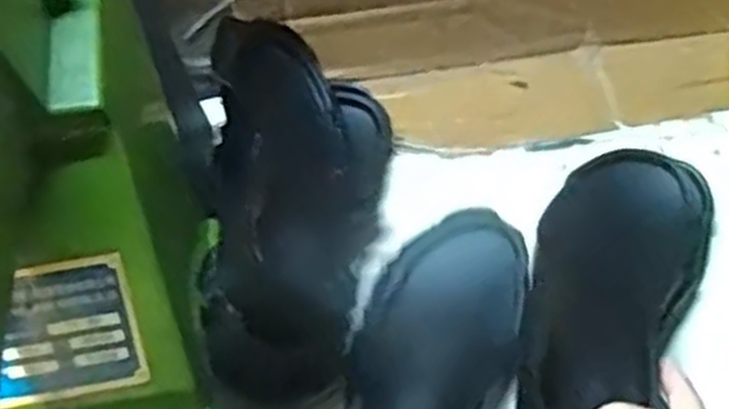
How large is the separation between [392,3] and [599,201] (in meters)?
0.229

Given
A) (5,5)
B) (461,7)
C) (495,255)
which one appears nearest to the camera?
(5,5)

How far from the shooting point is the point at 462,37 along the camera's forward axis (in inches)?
27.07

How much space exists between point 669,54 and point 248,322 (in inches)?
16.83

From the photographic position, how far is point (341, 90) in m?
0.654

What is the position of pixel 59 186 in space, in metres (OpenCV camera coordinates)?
(-0.153, -0.009, 0.443)

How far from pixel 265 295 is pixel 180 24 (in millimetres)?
299

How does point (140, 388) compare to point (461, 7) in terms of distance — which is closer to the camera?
point (140, 388)

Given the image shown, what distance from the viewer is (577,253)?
54.1cm

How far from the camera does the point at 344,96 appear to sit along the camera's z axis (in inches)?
25.63

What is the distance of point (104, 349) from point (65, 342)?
20 mm

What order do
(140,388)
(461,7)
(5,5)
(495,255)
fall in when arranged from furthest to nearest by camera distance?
(461,7) > (495,255) > (140,388) > (5,5)

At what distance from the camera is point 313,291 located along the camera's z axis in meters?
0.455

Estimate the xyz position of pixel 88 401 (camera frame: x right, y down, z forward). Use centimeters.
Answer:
(-15.1, 10.8, 48.3)

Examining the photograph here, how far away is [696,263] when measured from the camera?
54.4 centimetres

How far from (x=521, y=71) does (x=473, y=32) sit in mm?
50

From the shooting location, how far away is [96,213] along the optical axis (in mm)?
455

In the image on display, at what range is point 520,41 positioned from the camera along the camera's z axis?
0.697 m

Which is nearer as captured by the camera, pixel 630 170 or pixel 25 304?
pixel 25 304

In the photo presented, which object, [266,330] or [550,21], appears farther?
[550,21]

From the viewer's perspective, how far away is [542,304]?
1.708 ft

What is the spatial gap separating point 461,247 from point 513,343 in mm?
78

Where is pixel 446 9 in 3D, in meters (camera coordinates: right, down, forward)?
(0.064, -0.151, 0.672)
